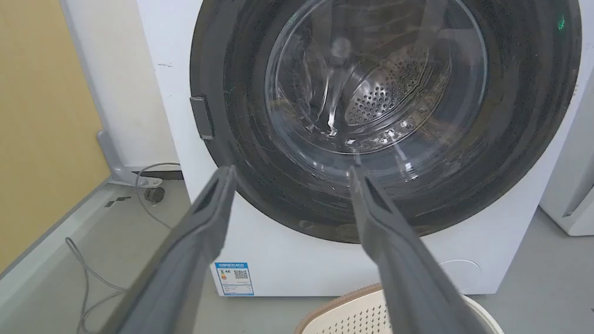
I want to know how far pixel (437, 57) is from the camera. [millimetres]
Around 398 millimetres.
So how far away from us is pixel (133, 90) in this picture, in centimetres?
I'd estimate 96.2 centimetres.
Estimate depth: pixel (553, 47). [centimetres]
Looks like 32.1 centimetres.
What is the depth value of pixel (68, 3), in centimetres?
Estimated at 82.0 centimetres.
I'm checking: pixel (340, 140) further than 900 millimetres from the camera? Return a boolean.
False
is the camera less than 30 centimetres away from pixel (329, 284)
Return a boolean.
False
